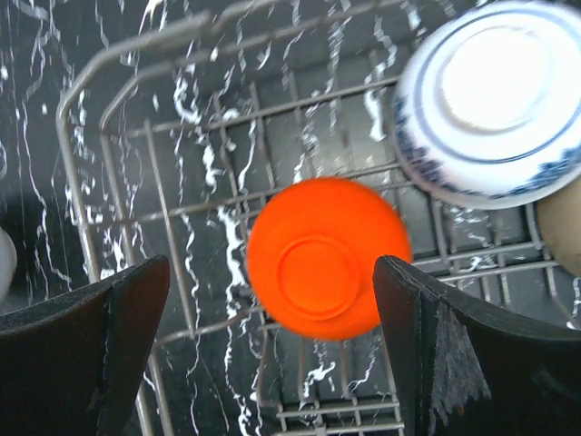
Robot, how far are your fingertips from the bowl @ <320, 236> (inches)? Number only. 2.1
